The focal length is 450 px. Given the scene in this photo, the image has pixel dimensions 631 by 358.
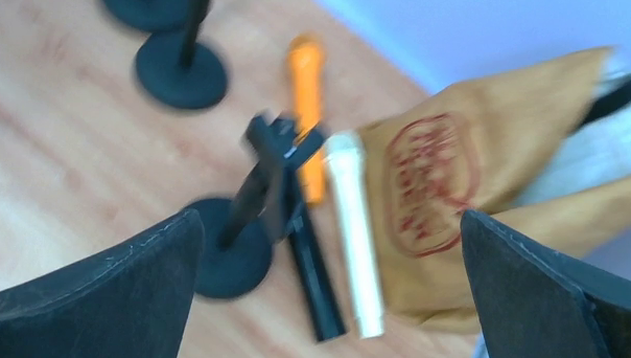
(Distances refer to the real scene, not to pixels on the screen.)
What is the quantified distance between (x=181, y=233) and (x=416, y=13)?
613mm

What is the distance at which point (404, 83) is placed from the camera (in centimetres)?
68.3

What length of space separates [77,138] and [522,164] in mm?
451

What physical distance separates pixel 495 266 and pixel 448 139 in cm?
36.7

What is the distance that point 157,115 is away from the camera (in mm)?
512

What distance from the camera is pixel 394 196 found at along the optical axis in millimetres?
485

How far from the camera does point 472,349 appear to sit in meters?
0.105

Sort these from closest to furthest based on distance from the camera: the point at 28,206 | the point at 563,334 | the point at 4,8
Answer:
1. the point at 563,334
2. the point at 28,206
3. the point at 4,8

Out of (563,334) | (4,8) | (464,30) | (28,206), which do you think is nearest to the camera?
(563,334)

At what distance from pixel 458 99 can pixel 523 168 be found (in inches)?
4.03

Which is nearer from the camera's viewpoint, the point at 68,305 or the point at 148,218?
the point at 68,305

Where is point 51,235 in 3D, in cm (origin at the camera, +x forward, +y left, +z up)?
(42.3, 24.2, -5.1)

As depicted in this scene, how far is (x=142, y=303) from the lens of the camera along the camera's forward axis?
0.259 feet

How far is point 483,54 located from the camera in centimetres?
63.3

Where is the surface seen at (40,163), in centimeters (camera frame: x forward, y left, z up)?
(44.6, 26.7, 1.5)

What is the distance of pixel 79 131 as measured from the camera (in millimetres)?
473

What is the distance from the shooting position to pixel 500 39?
1.978 ft

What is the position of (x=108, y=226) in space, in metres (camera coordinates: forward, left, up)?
(0.443, 0.200, -0.046)

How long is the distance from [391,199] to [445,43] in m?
0.298

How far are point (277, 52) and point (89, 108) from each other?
24.9 centimetres

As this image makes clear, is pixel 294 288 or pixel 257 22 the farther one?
pixel 257 22

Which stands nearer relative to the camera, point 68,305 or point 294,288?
point 68,305

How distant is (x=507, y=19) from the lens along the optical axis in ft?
1.907
